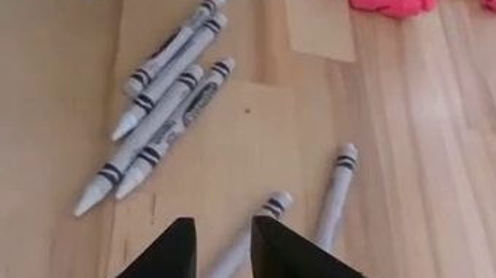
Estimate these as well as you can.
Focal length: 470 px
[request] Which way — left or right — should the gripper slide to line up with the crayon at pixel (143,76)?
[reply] left
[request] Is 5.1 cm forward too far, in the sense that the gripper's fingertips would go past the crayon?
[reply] no
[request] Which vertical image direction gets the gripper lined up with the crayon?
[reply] up
